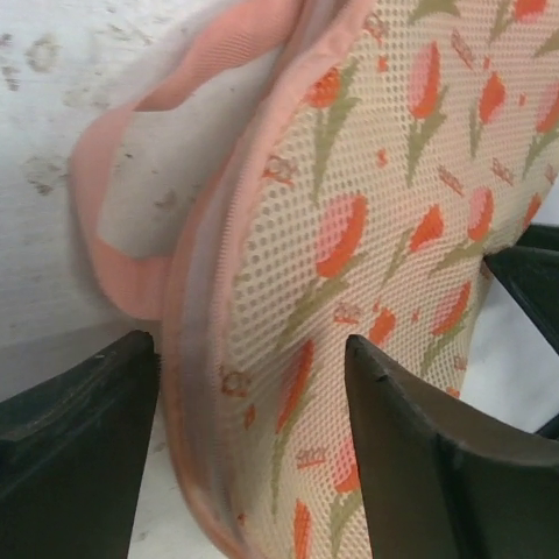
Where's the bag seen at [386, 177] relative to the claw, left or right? Right
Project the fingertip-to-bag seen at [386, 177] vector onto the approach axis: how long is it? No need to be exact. 6 cm
